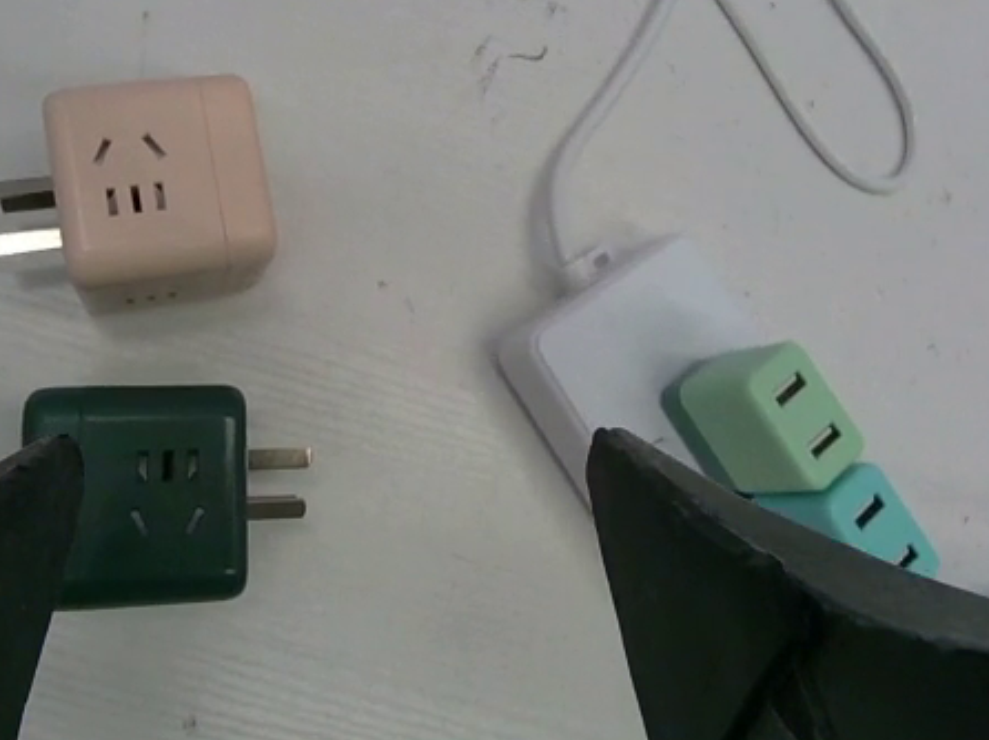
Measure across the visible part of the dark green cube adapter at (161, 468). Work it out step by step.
True span ≈ 5.5 cm
Opposite edges: (157, 386), (170, 603)
Span in pixels = √((170 - 157)² + (603 - 386)²) = 217 px
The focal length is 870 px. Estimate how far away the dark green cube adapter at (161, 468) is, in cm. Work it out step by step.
Distance = focal length · true span / span in pixels = 870 · 5.5 / 217 = 22.1 cm
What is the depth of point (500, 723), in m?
0.29
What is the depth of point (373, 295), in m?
0.30
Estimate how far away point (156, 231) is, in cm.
23.1
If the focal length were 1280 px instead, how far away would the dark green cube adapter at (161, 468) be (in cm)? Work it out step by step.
Distance = focal length · true span / span in pixels = 1280 · 5.5 / 217 = 32.4 cm
